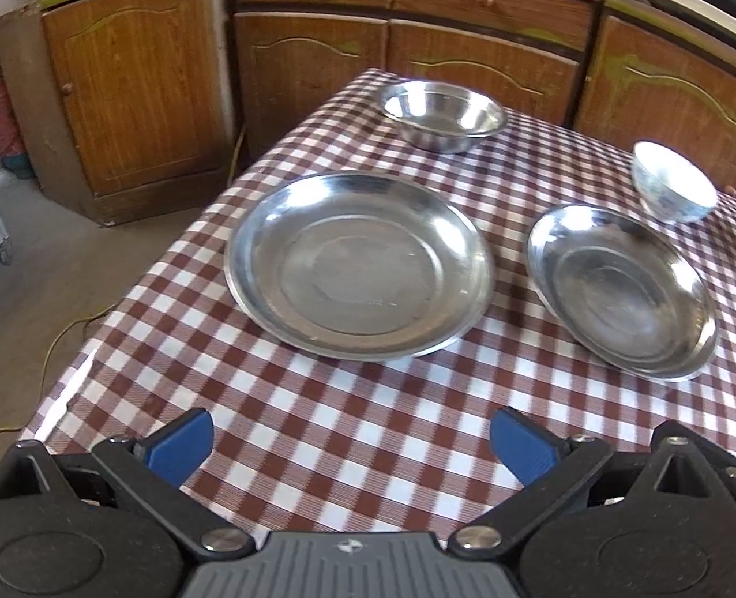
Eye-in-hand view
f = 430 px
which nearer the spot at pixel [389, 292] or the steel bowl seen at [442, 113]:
the spot at pixel [389, 292]
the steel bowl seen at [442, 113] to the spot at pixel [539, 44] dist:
12.7 inches
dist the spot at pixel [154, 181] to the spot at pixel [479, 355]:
41.0 inches
